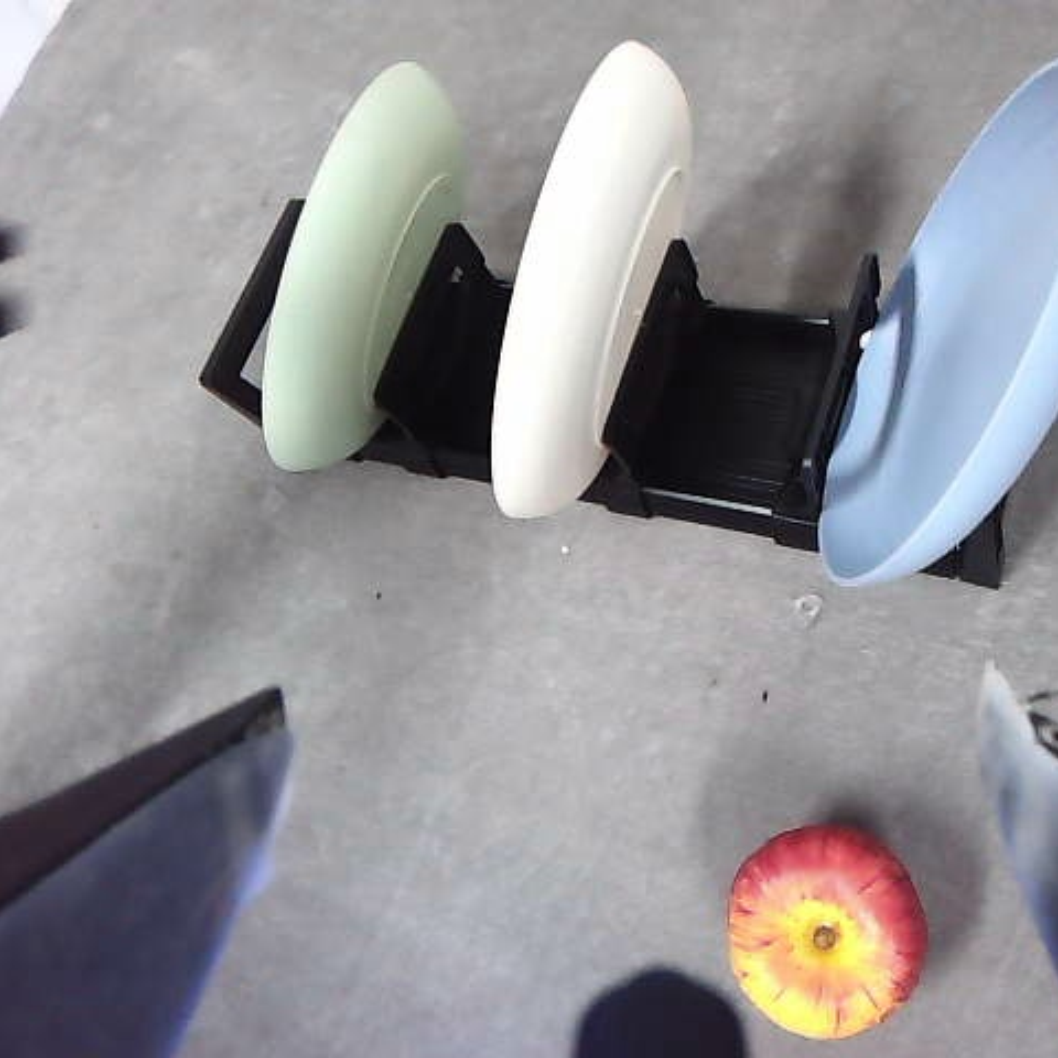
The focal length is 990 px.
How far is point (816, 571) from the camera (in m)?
0.453
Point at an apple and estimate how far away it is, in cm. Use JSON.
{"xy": [827, 924], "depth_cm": 33.9}
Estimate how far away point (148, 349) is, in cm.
66.3
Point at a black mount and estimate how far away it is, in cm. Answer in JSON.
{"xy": [728, 406], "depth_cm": 49.0}
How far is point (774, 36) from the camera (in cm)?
58.8
